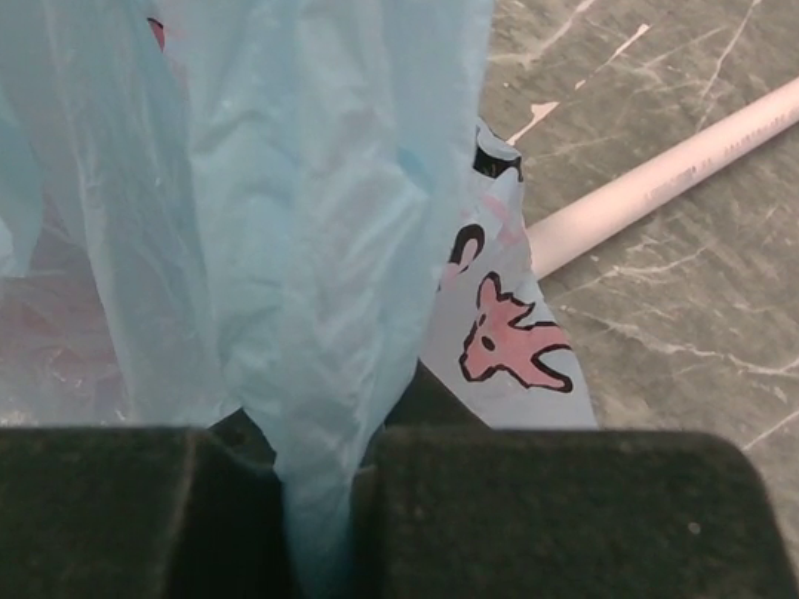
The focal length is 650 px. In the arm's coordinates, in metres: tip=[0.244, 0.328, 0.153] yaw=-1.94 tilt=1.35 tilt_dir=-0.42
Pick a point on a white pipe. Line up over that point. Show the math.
White pipe: pixel (592, 220)
Going straight down, the gripper lands at: (312, 433)
Error right in the image ~ 0.134 m
Error up in the image ~ 0.109 m
Image right, in the arm's axes = (cos(yaw), sin(yaw)) = (cos(-1.94), sin(-1.94)) = (-0.361, -0.933)
Image up, in the arm's axes = (-sin(yaw), cos(yaw)) = (0.933, -0.361)
Move = error right * image right + error up * image up = 0.134 * (-0.361, -0.933) + 0.109 * (0.933, -0.361) = (0.053, -0.164) m
New position = tip + move = (0.244, 0.328) + (0.053, -0.164) = (0.297, 0.164) m
Distance to move = sqrt(0.053**2 + (-0.164)**2) = 0.172 m
Lined up before the move (within 0.02 m)? 0.172 >= 0.02, so no
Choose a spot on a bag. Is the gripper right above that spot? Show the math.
Bag: pixel (111, 180)
Going straight down, the gripper lands at: (312, 433)
Error right in the image ~ -0.055 m
Error up in the image ~ 0.013 m
Image right, in the arm's axes = (cos(yaw), sin(yaw)) = (cos(-1.94), sin(-1.94)) = (-0.361, -0.933)
Image up, in the arm's axes = (-sin(yaw), cos(yaw)) = (0.933, -0.361)
Move = error right * image right + error up * image up = -0.055 * (-0.361, -0.933) + 0.013 * (0.933, -0.361) = (0.032, 0.047) m
New position = tip + move = (0.244, 0.328) + (0.032, 0.047) = (0.276, 0.375) m
Distance to move = sqrt(0.032**2 + 0.047**2) = 0.057 m
Lined up (within 0.02 m)? 0.057 >= 0.02, so no
